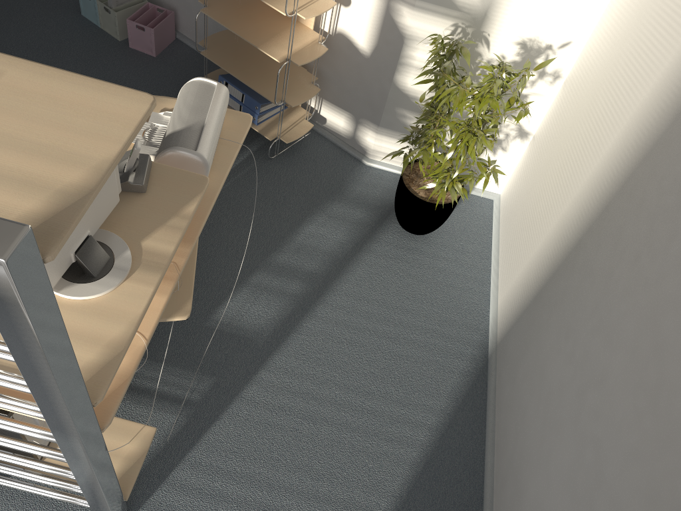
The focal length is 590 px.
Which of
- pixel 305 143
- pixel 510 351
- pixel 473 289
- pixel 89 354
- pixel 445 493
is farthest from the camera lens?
pixel 305 143

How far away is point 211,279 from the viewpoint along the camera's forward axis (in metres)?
2.77

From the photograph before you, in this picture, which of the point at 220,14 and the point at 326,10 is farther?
the point at 220,14

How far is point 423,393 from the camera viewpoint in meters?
2.61

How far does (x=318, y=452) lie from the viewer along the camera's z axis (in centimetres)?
236

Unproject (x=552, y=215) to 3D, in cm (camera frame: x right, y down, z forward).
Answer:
(91, -17, 254)

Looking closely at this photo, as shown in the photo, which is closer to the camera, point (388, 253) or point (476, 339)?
point (476, 339)

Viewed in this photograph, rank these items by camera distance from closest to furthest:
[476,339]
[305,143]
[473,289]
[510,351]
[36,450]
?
1. [36,450]
2. [510,351]
3. [476,339]
4. [473,289]
5. [305,143]

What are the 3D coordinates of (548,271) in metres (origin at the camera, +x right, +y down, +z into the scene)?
(0.85, 0.06, 2.41)

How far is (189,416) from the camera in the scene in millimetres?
2353

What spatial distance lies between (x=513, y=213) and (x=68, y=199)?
8.19 feet

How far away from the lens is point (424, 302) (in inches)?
115

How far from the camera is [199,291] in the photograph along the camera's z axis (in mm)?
2718

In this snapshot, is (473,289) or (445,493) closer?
(445,493)

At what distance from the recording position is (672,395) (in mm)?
1416

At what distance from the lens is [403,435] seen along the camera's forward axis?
8.10ft

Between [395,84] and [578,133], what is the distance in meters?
0.99

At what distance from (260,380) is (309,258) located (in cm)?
71

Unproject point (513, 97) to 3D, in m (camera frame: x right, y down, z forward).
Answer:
(0.72, -0.66, 2.45)

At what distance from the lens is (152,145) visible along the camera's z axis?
2.21m

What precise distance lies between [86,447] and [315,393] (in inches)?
47.0

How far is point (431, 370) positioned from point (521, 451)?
58 centimetres

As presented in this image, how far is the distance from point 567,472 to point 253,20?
2518 millimetres
